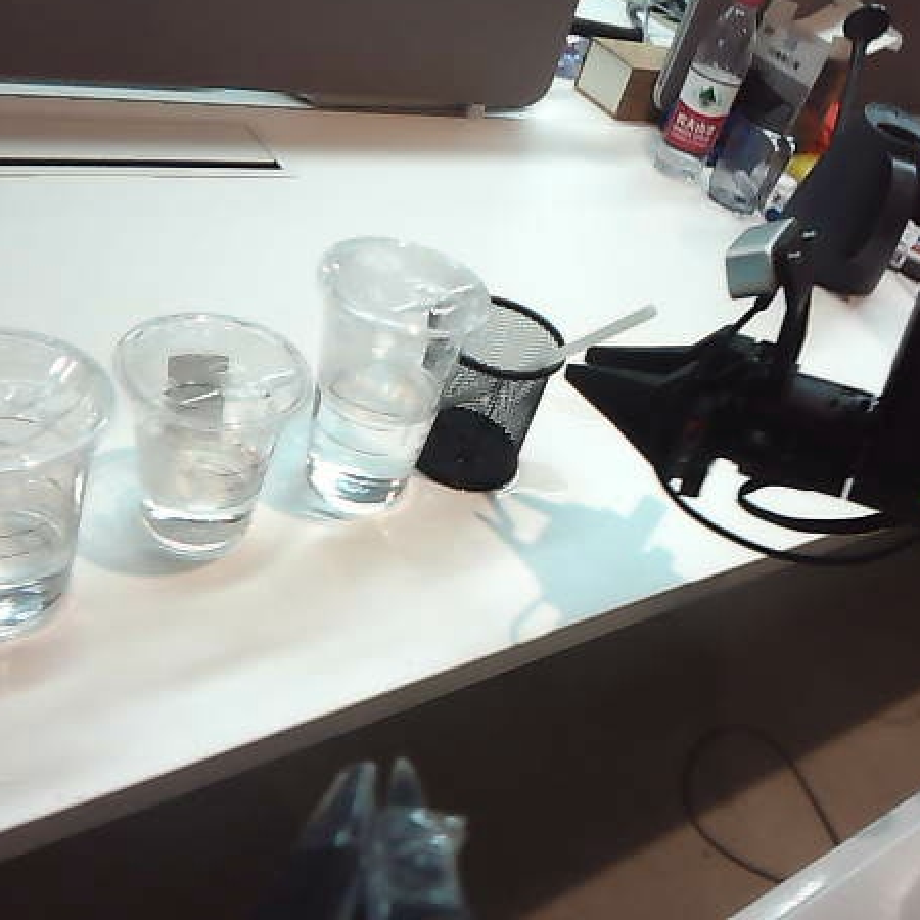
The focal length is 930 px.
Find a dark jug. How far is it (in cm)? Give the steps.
Location: (859, 193)
Edges: (810, 173), (907, 221)
Size in pixels = √((907 − 810)² + (221 − 173)²) = 108 px
Physical size ≈ 12.4 cm
Depth = focal length × physical size ÷ size in pixels = 930 × 12.4 ÷ 108 = 106.8 cm
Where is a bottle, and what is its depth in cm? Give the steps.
Location: (720, 66)
Edges: (690, 68), (737, 88)
Size in pixels = √((737 − 690)² + (88 − 68)²) = 51 px
Physical size ≈ 6.4 cm
Depth = focal length × physical size ÷ size in pixels = 930 × 6.4 ÷ 51 = 116.7 cm
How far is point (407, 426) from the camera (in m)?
0.53
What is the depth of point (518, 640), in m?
0.53
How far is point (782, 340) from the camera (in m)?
0.47
